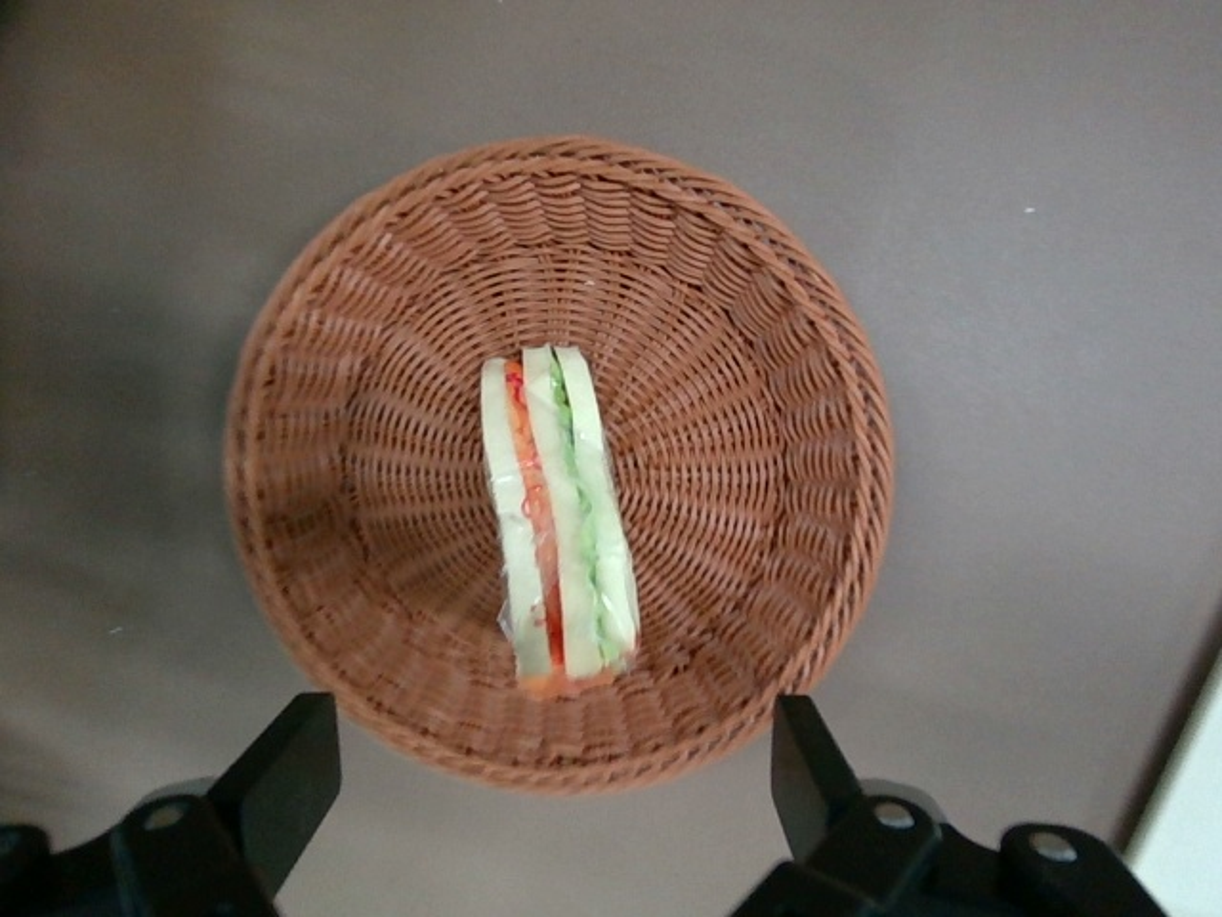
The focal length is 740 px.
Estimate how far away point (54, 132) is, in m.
0.353
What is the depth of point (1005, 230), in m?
0.351
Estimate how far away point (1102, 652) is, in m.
0.389
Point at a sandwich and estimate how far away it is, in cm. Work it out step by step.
Pixel: (569, 619)
Opposite edges: (498, 527), (617, 513)
Span in the image = √((617 - 498)² + (527 - 513)²) = 120 px
True span ≈ 4.7 cm
Depth = focal length × true span / span in the image = 740 × 4.7 / 120 = 29.0 cm
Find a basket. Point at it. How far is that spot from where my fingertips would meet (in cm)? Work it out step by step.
Where the fingertips would meet: at (561, 706), depth ≈ 16.3 cm
Basket: at (728, 352), depth ≈ 35.2 cm
Forward = object depth - fingertip depth = 35.2 - 16.3 = 18.9 cm
Right of the fingertips ≈ 6.5 cm
Down from the fingertips ≈ -10.7 cm
Total distance = √(forward² + right² + down²) = √(18.9² + 6.5² + (-10.7)²) = 22.7 cm
